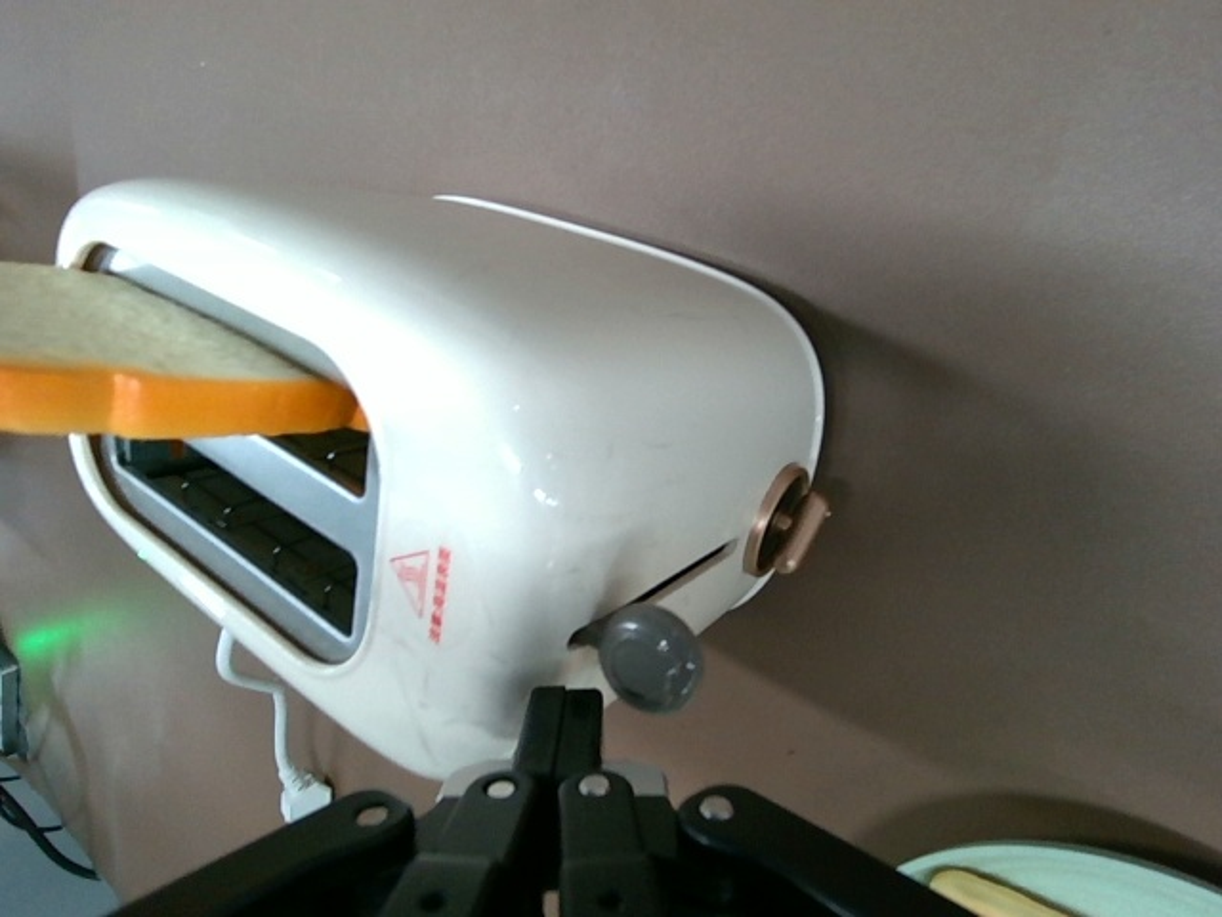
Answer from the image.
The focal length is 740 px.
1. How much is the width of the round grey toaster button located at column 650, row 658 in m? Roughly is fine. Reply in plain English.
Just about 0.02 meters.
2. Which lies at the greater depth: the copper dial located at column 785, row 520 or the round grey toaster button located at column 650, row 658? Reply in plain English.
It would be the copper dial.
